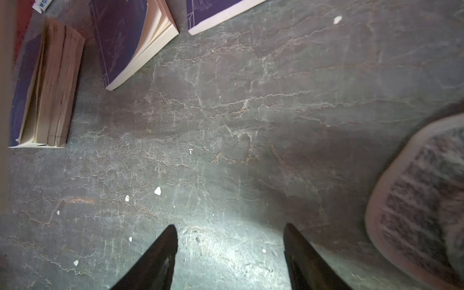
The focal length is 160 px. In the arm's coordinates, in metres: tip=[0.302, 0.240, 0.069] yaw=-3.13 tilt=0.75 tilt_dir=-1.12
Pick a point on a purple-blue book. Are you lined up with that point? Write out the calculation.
Purple-blue book: pixel (134, 25)
Spot straight below the gripper: (253, 216)
Offset right in the picture ≈ -0.143 m
Offset up in the picture ≈ 0.211 m
Picture right, in the arm's axes = (cos(yaw), sin(yaw)) = (cos(-3.13), sin(-3.13)) = (-1.000, -0.012)
Picture up, in the arm's axes = (-sin(yaw), cos(yaw)) = (0.012, -1.000)
Move = offset right × picture right + offset up × picture up = -0.143 × (-1.000, -0.012) + 0.211 × (0.012, -1.000) = (0.146, -0.209) m
New position = tip + move = (0.302, 0.240) + (0.146, -0.209) = (0.448, 0.031) m
Distance to move = √(0.146² + (-0.209)²) = 0.255 m
Lined up (within 0.02 m)? 0.255 ≥ 0.02, so no
